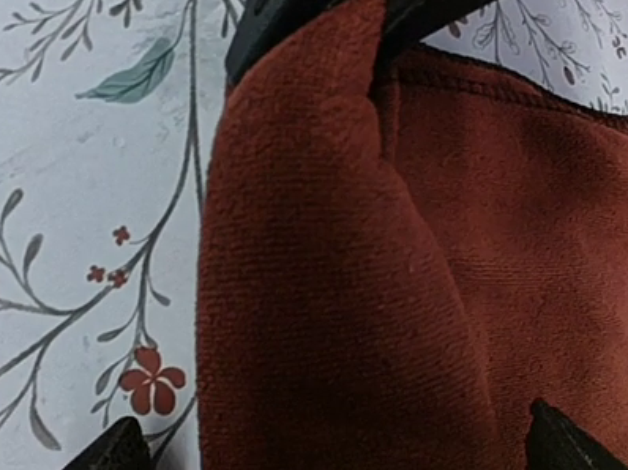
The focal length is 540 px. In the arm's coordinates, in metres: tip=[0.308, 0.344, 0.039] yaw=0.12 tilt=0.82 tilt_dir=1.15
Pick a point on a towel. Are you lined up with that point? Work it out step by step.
Towel: at (418, 251)
Going straight down, the gripper lands at: (339, 444)
Gap right in the picture: about 0.005 m
Gap up in the picture: about 0.037 m
Picture right, in the arm's axes = (cos(yaw), sin(yaw)) = (cos(0.12), sin(0.12)) = (0.993, 0.120)
Picture up, in the arm's axes = (-sin(yaw), cos(yaw)) = (-0.120, 0.993)
Move = gap right * picture right + gap up * picture up = 0.005 * (0.993, 0.120) + 0.037 * (-0.120, 0.993) = (0.001, 0.037) m
Target = tip + move = (0.308, 0.344) + (0.001, 0.037) = (0.309, 0.381) m
Distance to move = sqrt(0.001^2 + 0.037^2) = 0.037 m
Lined up (within 0.02 m)? 0.037 >= 0.02, so no
